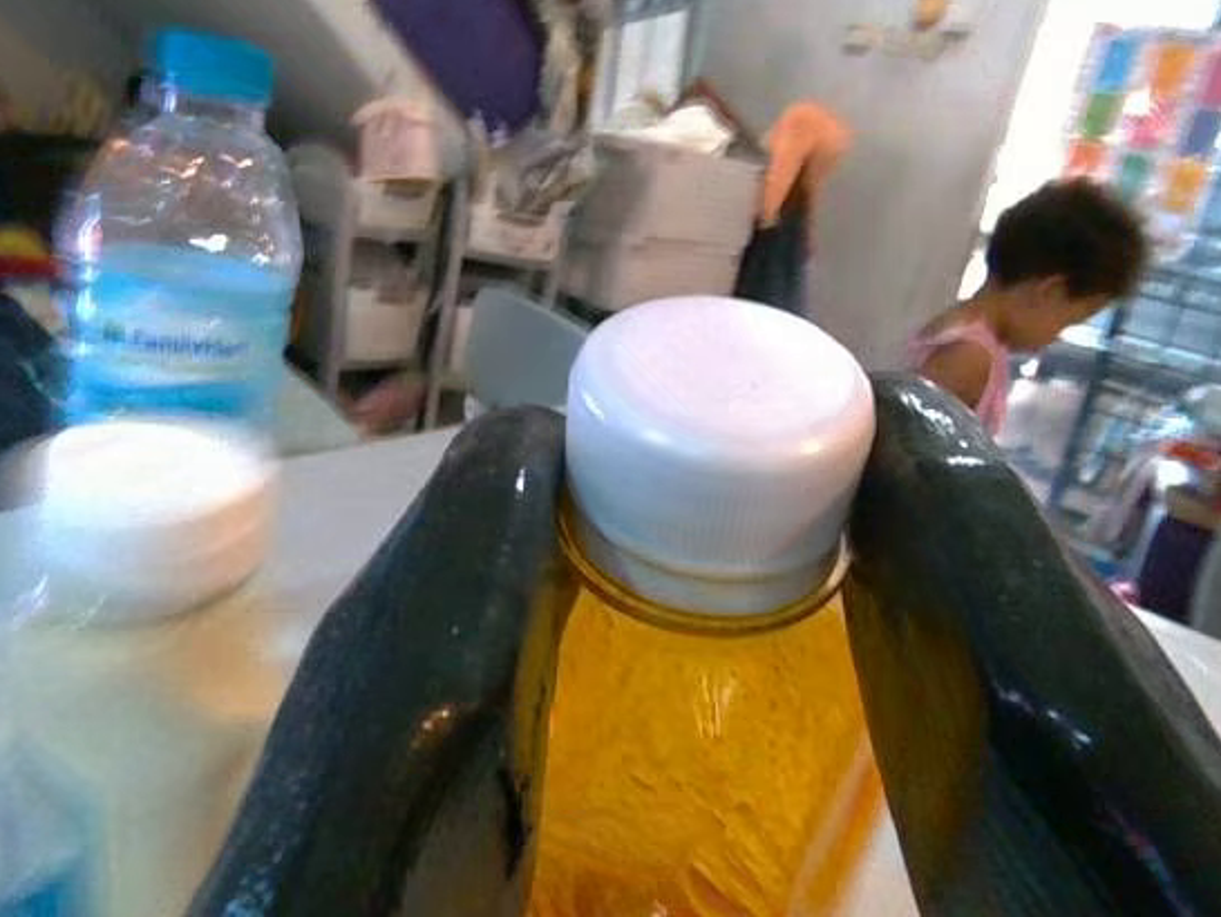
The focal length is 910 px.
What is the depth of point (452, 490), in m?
0.07
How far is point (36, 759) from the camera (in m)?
0.16
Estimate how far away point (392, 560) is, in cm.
6.7
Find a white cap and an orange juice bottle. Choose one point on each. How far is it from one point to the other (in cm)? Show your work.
White cap: at (718, 412), depth ≈ 7.8 cm
Orange juice bottle: at (714, 781), depth ≈ 9.7 cm
Difference across the image ≈ 4.0 cm
Depth difference = 9.7 - 7.8 = 1.9 cm
Straight-line distance = sqrt(difference across the image^2 + depth difference^2) = sqrt(4.0^2 + 1.9^2) = 4.4 cm
